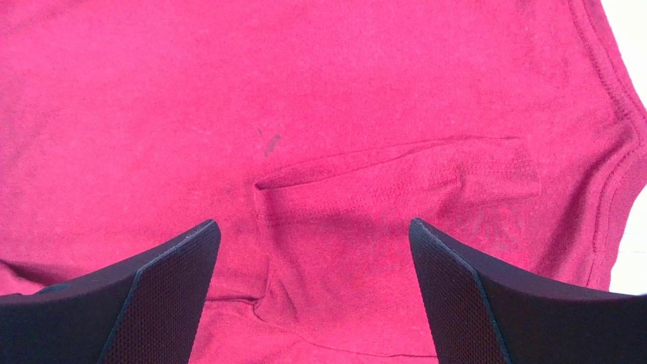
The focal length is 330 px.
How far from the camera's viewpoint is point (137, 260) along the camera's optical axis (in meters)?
0.099

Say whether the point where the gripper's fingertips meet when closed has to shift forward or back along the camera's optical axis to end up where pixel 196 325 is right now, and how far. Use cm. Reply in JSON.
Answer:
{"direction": "back", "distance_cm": 2.4}

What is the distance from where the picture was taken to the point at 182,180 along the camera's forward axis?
24.2cm

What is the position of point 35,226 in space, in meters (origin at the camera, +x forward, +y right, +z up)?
(0.249, -0.221, -0.033)

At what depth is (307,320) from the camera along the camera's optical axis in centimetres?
24.5

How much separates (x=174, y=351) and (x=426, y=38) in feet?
0.753

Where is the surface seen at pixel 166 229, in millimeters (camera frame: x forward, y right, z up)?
(245, -118, -34)

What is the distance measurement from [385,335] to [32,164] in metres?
0.294

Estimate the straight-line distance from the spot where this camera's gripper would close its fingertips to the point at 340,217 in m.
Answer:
0.091

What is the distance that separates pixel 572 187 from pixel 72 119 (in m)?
0.365

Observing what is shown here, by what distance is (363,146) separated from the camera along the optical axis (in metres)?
0.234

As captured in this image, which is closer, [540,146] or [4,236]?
[540,146]

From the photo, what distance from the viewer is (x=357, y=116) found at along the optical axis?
0.233m

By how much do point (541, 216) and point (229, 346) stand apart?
0.248 m

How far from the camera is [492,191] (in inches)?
8.97

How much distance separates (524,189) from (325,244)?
5.64 inches

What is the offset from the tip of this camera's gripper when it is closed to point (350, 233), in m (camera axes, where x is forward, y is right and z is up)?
(0.090, 0.024, -0.016)

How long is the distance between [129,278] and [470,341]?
0.091 metres

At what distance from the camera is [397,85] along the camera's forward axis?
0.230 meters

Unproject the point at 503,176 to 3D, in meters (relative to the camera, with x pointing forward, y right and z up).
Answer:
(0.225, 0.123, 0.005)

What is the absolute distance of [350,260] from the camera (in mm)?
240

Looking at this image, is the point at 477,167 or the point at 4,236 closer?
the point at 477,167

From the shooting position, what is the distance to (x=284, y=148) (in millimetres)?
237

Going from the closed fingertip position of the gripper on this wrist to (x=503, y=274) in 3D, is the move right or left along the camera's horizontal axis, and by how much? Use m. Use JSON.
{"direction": "right", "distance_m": 0.051}
